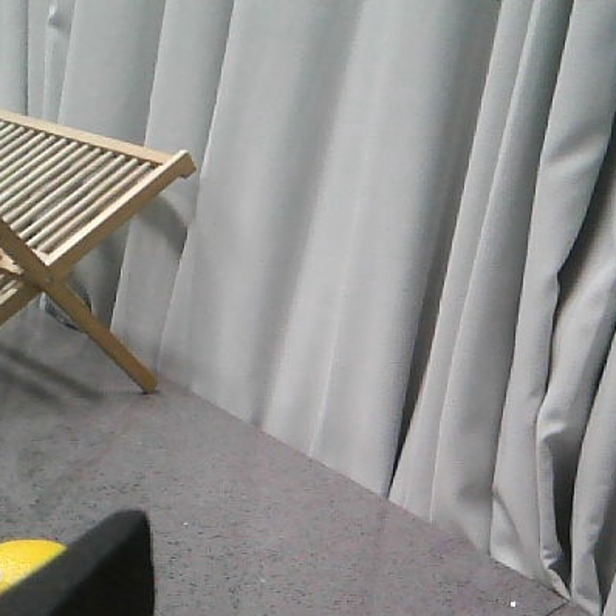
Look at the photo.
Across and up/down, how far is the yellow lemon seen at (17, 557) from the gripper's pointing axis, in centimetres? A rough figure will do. The alignment correction needed for the yellow lemon seen at (17, 557) in the end effector's frame is 20 cm to the left and 16 cm down.
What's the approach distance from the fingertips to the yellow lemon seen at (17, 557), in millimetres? 222 mm more.
